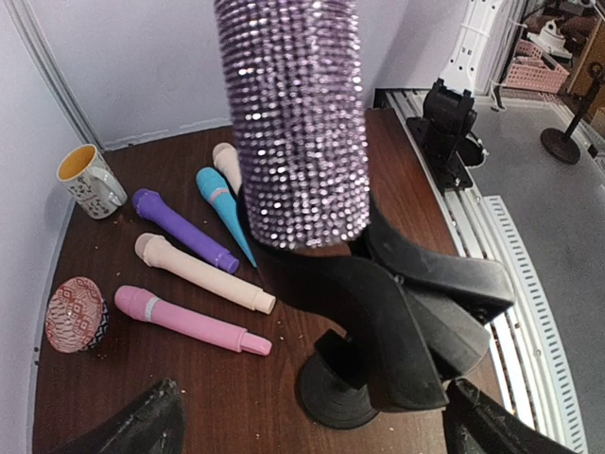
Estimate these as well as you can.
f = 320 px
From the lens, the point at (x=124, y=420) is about 6 centimetres away.
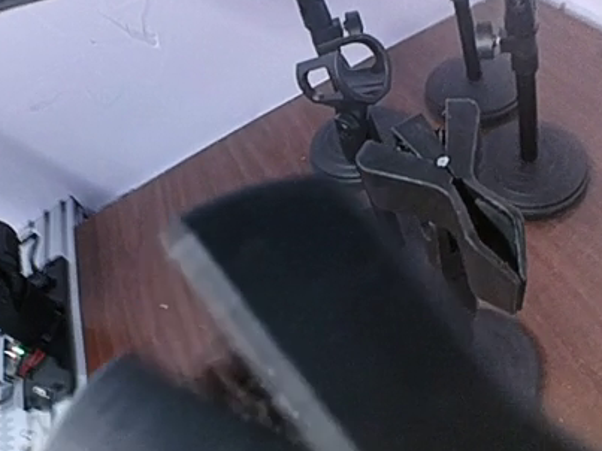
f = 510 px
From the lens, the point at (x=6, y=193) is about 62 centimetres away.
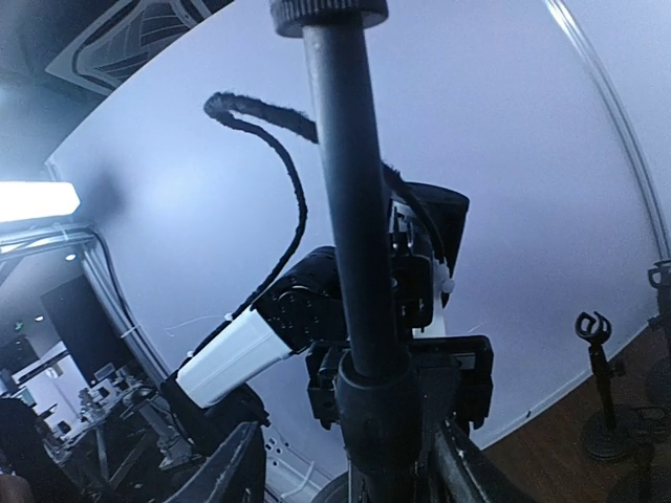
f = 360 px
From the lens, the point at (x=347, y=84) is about 6 centimetres away.
